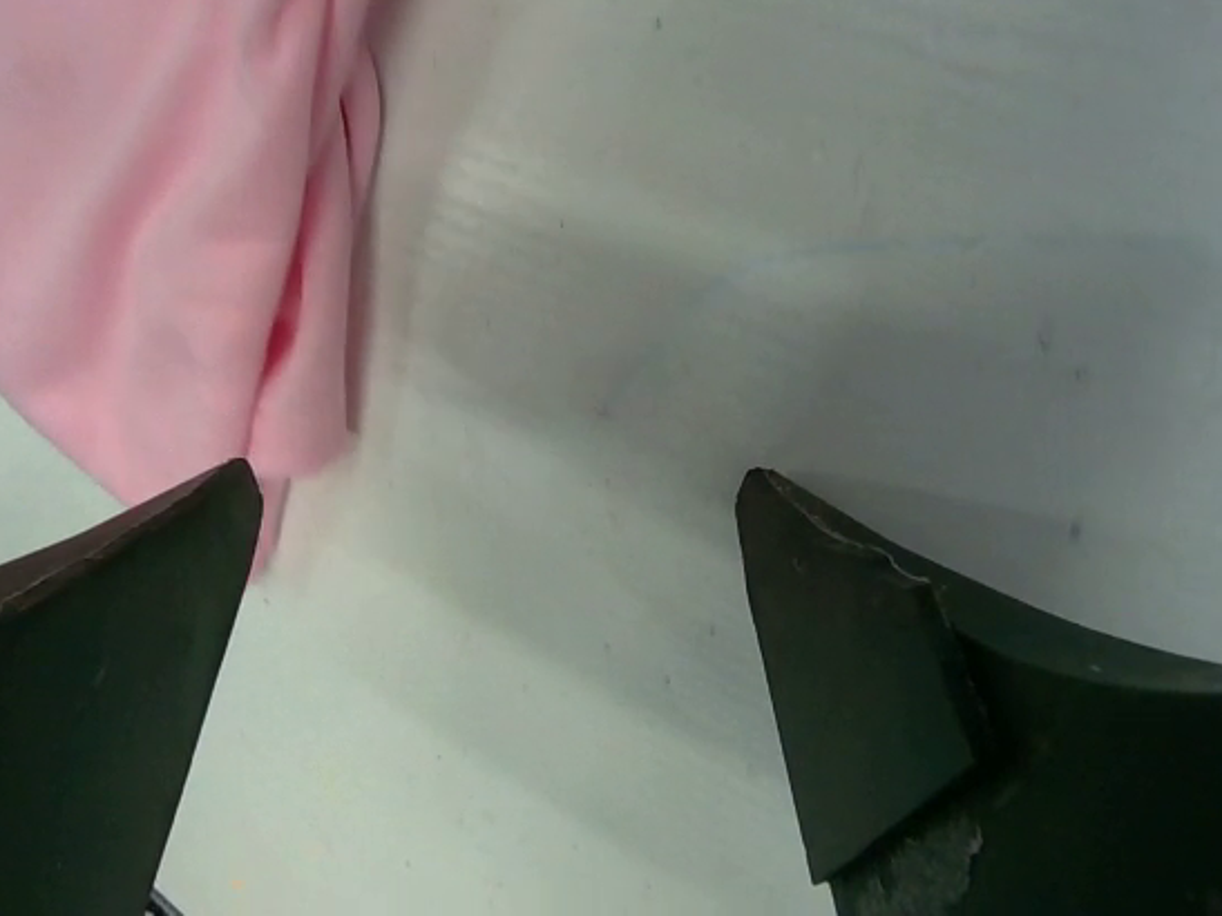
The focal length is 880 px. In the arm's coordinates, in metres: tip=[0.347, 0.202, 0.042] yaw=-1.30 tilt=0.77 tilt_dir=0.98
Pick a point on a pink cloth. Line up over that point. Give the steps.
Pink cloth: at (97, 90)
Going straight down, the gripper lands at: (572, 442)
Offset right in the image ~ -0.118 m
Offset up in the image ~ 0.065 m
Image right, in the arm's axes = (cos(yaw), sin(yaw)) = (cos(-1.30), sin(-1.30)) = (0.267, -0.964)
Image up, in the arm's axes = (-sin(yaw), cos(yaw)) = (0.964, 0.267)
Move = offset right * image right + offset up * image up = -0.118 * (0.267, -0.964) + 0.065 * (0.964, 0.267) = (0.031, 0.131) m
Target = tip + move = (0.347, 0.202) + (0.031, 0.131) = (0.378, 0.333) m
Distance to move = sqrt(0.031**2 + 0.131**2) = 0.135 m
Lined up before the move (within 0.02 m)? 0.135 >= 0.02, so no
